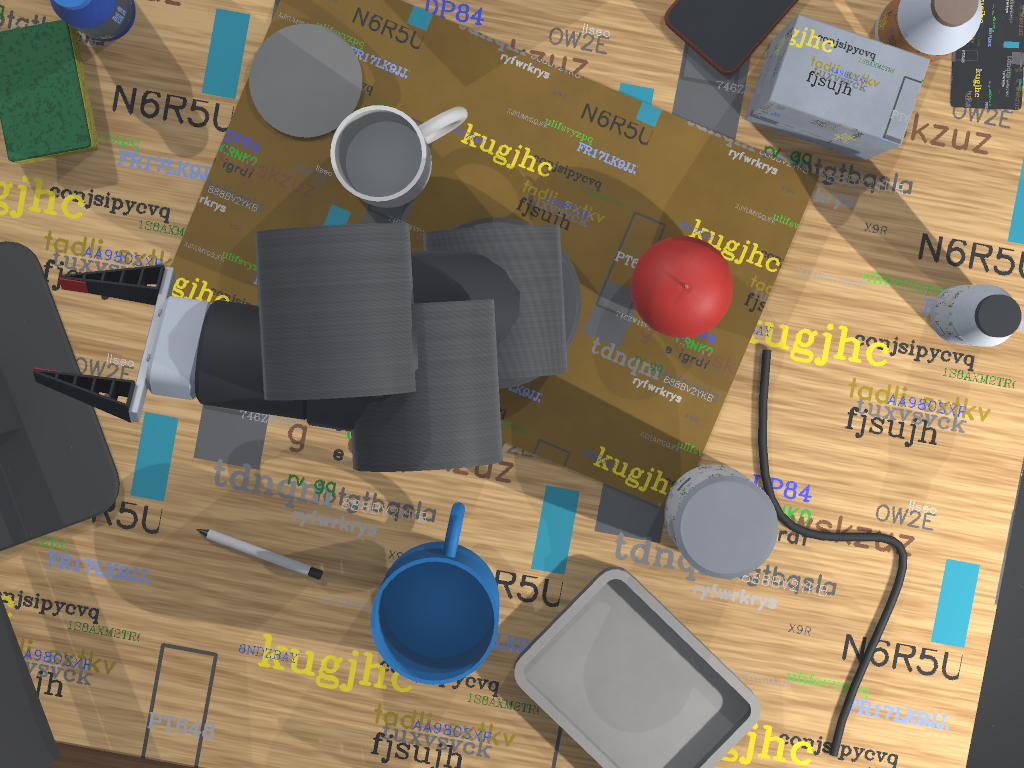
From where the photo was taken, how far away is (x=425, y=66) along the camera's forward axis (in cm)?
163.2

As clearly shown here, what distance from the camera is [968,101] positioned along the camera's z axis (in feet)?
5.36

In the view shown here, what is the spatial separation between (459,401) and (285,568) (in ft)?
1.13

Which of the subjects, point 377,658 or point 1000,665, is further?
point 1000,665

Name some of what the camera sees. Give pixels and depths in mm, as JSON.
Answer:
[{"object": "coaster", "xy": [305, 80], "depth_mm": 1629}, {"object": "bottle", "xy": [975, 315], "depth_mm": 1514}]

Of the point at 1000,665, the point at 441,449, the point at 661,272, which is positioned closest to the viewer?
the point at 441,449

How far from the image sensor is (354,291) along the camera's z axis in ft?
4.31

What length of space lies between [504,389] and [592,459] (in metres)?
0.09

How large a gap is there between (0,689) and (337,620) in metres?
0.30

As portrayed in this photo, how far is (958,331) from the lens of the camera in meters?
1.55

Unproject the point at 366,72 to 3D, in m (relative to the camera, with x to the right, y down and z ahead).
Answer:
(-0.110, -0.235, 1.633)

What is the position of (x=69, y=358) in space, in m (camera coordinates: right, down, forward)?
(-0.334, -0.019, 1.633)

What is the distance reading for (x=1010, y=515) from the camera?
5.402ft

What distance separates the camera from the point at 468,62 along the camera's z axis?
5.355ft

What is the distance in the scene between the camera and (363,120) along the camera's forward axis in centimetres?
158.1

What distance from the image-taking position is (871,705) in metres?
1.65

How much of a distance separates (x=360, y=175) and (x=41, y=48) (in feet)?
0.83

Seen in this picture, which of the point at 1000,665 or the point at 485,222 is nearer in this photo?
the point at 485,222
